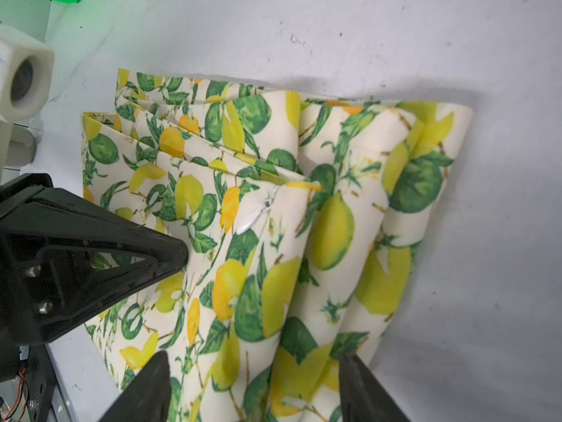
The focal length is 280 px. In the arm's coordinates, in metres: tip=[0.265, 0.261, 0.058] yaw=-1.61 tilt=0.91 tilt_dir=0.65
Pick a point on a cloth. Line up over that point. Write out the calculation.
Cloth: pixel (294, 185)
Spot straight below the gripper: (273, 353)
Error right in the picture ≈ 0.015 m
Error up in the picture ≈ 0.056 m
Picture right, in the arm's axes = (cos(yaw), sin(yaw)) = (cos(-1.61), sin(-1.61)) = (-0.039, -0.999)
Picture up, in the arm's axes = (-sin(yaw), cos(yaw)) = (0.999, -0.039)
Move = error right × picture right + error up × picture up = 0.015 × (-0.039, -0.999) + 0.056 × (0.999, -0.039) = (0.055, -0.017) m
Goal = tip + move = (0.265, 0.261) + (0.055, -0.017) = (0.320, 0.244) m
Length of the move = √(0.055² + (-0.017)²) = 0.058 m
Lined up already (within 0.02 m)? 0.058 ≥ 0.02, so no
